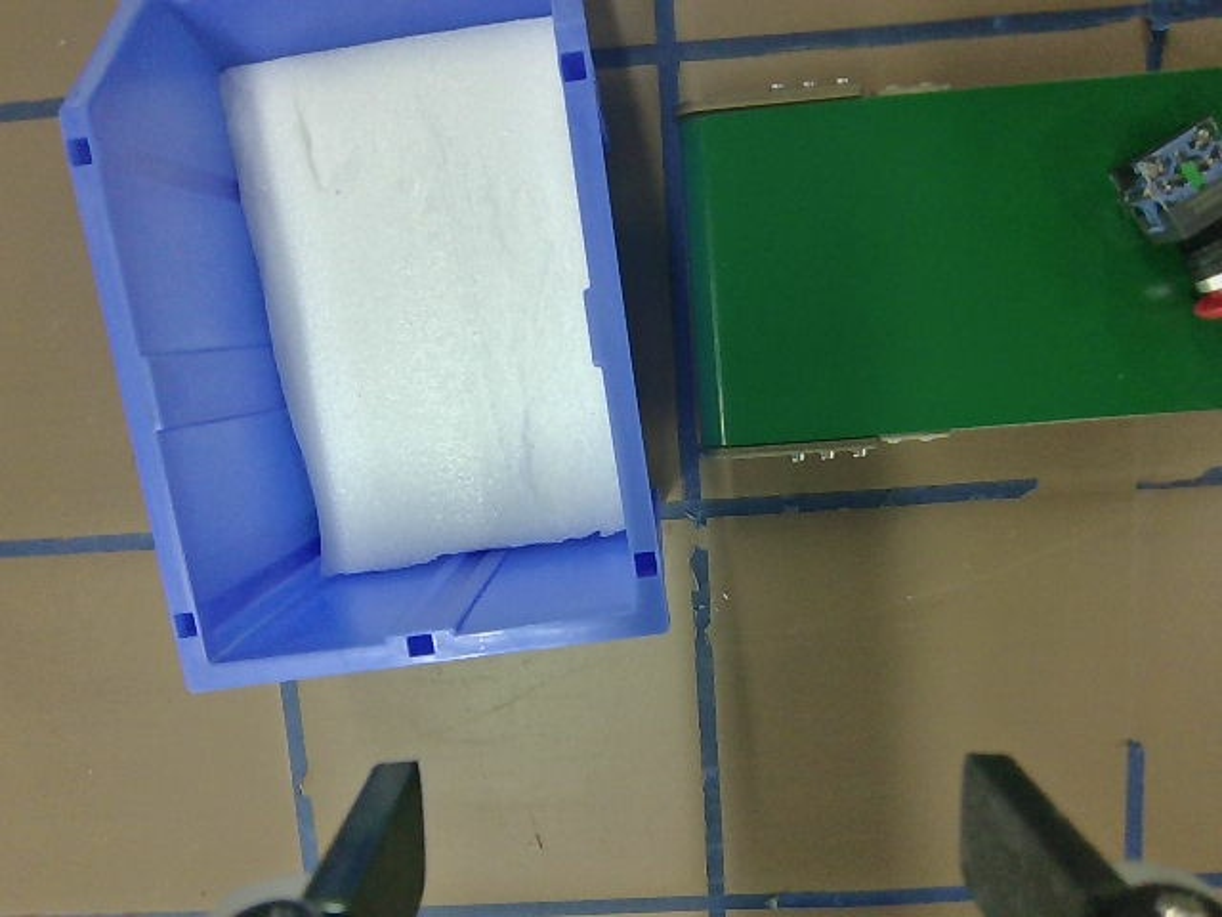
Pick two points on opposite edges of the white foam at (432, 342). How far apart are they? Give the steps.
True size ≈ 25.3 cm
Endpoints: (385, 43), (466, 551)
Apparent size = sqrt((466 - 385)^2 + (551 - 43)^2) = 514 px
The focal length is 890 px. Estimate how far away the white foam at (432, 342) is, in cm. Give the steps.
Distance from the camera = focal length * true size / apparent size = 890 * 25.3 / 514 = 43.8 cm
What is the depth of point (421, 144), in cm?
43.3
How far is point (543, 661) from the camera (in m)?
0.504
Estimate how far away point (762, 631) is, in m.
0.496
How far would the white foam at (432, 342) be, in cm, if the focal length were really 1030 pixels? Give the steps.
Distance from the camera = focal length * true size / apparent size = 1030 * 25.3 / 514 = 50.7 cm
